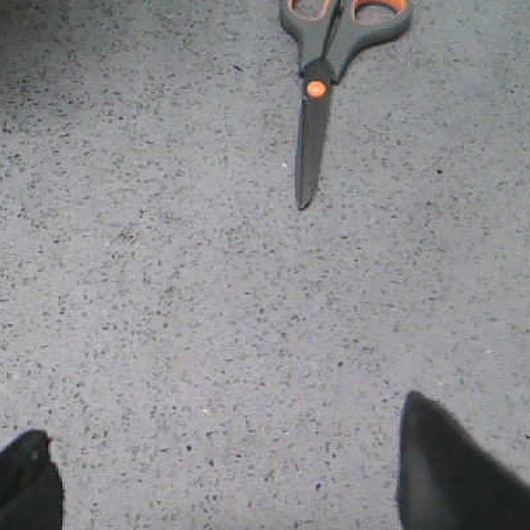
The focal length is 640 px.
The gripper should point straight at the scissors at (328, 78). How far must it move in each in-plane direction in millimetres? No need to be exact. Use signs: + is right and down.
[54, -59]

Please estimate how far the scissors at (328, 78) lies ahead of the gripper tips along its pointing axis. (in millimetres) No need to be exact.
276

